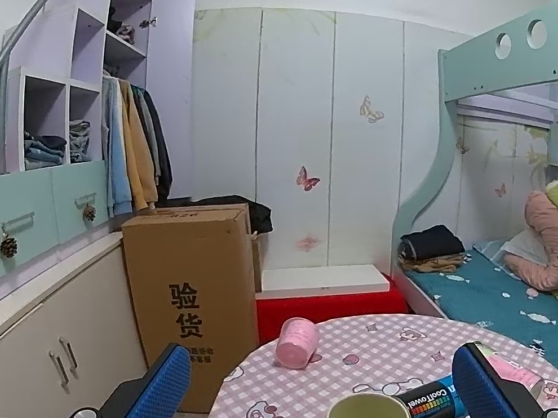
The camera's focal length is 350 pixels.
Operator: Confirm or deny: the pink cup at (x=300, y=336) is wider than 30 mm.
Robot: yes
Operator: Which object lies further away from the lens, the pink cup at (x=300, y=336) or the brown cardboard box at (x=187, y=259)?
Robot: brown cardboard box
